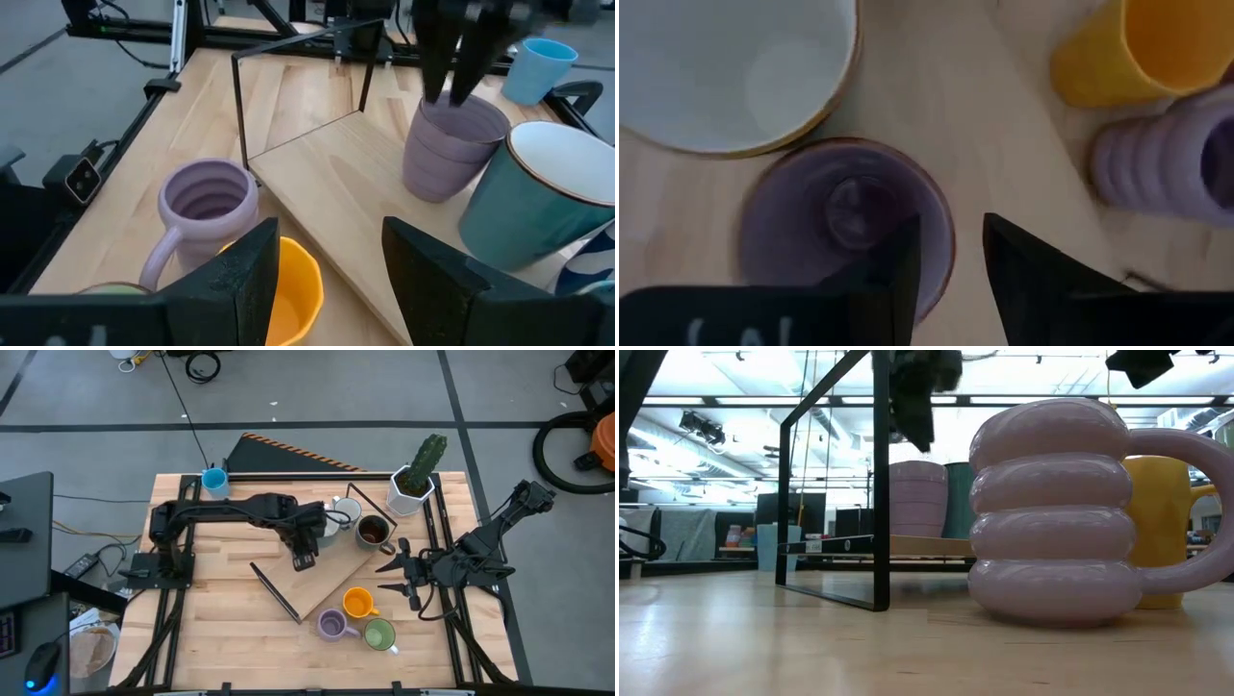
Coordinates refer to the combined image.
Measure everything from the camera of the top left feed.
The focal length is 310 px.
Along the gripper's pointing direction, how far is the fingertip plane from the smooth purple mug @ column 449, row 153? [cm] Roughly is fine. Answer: approx. 19 centimeters
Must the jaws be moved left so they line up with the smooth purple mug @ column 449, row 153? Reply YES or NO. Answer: NO
